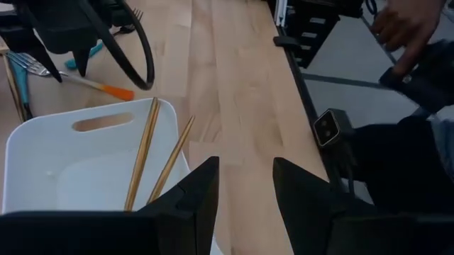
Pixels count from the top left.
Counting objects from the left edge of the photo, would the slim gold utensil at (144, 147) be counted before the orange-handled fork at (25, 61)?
no

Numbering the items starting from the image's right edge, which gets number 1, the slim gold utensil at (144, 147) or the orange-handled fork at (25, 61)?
the slim gold utensil

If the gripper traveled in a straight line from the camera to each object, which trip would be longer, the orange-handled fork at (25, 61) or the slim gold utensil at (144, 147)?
the orange-handled fork

